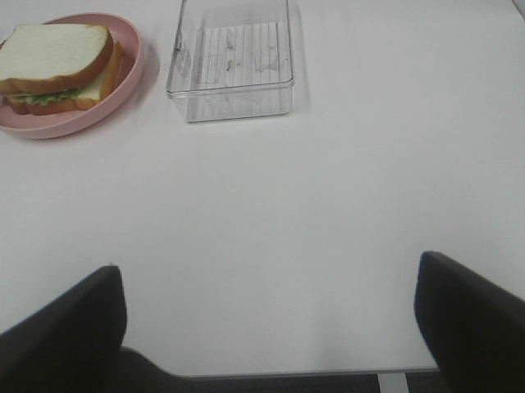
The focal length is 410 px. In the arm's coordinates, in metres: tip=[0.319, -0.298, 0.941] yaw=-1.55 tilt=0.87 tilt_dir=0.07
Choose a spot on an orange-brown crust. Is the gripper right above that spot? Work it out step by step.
Orange-brown crust: at (57, 83)
Where the gripper would land: (272, 360)
Gap right in the picture ≈ -0.228 m
Gap up in the picture ≈ 0.282 m
Picture right, in the arm's axes = (cos(yaw), sin(yaw)) = (cos(-1.55), sin(-1.55)) = (0.021, -1.000)
Picture up, in the arm's axes = (-sin(yaw), cos(yaw)) = (1.000, 0.021)
Move = gap right × picture right + gap up × picture up = -0.228 × (0.021, -1.000) + 0.282 × (1.000, 0.021) = (0.277, 0.234) m
Goal = tip + move = (0.319, -0.298) + (0.277, 0.234) = (0.596, -0.064) m
Distance to move = √(0.277² + 0.234²) = 0.363 m
Lined up (within 0.02 m)? 0.363 ≥ 0.02, so no
